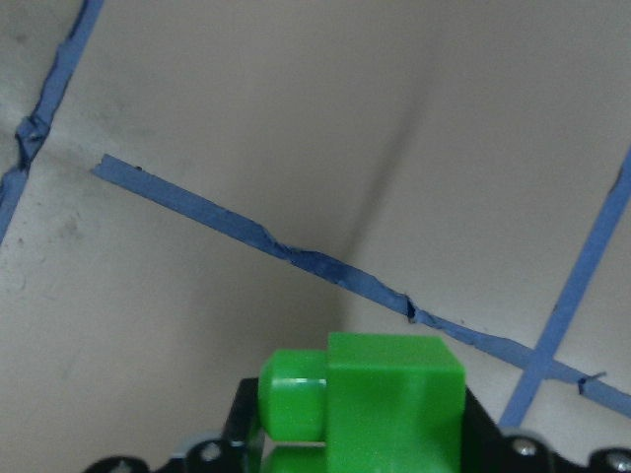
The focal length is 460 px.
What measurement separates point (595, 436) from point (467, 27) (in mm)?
194

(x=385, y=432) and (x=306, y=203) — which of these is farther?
(x=306, y=203)

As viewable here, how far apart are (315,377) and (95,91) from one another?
0.149m

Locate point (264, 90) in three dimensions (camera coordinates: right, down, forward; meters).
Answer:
(-0.022, -0.062, 0.194)

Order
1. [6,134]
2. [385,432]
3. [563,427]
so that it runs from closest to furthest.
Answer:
[385,432], [6,134], [563,427]

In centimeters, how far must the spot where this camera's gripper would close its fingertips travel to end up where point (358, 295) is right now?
5.3

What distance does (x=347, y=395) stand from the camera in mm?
127

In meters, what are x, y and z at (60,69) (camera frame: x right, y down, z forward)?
(-0.106, -0.069, 0.189)

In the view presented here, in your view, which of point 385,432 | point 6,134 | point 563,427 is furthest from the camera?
point 563,427

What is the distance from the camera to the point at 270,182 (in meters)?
0.196

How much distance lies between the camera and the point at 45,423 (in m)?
0.199

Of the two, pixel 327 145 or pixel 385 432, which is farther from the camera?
pixel 327 145

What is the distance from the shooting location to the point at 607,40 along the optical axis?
7.81 inches

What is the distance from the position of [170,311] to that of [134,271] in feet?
0.075

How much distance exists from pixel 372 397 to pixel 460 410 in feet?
0.083

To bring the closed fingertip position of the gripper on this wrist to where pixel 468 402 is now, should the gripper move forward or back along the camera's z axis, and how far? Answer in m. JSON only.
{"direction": "back", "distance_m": 0.027}

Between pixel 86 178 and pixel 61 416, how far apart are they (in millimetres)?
104

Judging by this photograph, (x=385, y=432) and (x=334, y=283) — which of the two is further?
(x=334, y=283)

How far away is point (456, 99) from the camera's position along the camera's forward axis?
0.648ft

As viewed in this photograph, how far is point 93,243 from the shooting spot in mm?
195

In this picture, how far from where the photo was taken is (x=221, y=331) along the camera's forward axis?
0.200 meters

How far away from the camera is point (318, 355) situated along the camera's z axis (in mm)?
142

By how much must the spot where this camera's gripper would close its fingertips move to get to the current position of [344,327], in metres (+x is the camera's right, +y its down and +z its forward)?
(0.000, -0.017, 0.042)

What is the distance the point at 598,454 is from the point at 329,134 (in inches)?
5.67

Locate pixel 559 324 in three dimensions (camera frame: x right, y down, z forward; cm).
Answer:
(10.9, 4.0, 20.7)

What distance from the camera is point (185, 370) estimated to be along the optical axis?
0.657 ft

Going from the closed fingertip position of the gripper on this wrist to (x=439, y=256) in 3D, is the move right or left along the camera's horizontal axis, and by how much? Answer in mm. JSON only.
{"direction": "right", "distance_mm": 42}
